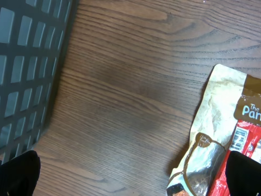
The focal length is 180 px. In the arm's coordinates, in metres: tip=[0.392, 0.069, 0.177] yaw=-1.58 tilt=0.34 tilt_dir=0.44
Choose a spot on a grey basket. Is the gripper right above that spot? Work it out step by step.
Grey basket: pixel (4, 65)
Going straight down, the gripper lands at: (147, 103)
Error right in the image ~ -0.109 m
Error up in the image ~ 0.052 m
Image right, in the arm's axes = (cos(yaw), sin(yaw)) = (cos(-1.58), sin(-1.58)) = (-0.009, -1.000)
Image up, in the arm's axes = (-sin(yaw), cos(yaw)) = (1.000, -0.009)
Move = error right * image right + error up * image up = -0.109 * (-0.009, -1.000) + 0.052 * (1.000, -0.009) = (0.053, 0.109) m
Goal = tip + move = (0.392, 0.069) + (0.053, 0.109) = (0.445, 0.178) m
Length of the move = sqrt(0.053**2 + 0.109**2) = 0.121 m
Lined up (within 0.02 m)? 0.121 >= 0.02, so no
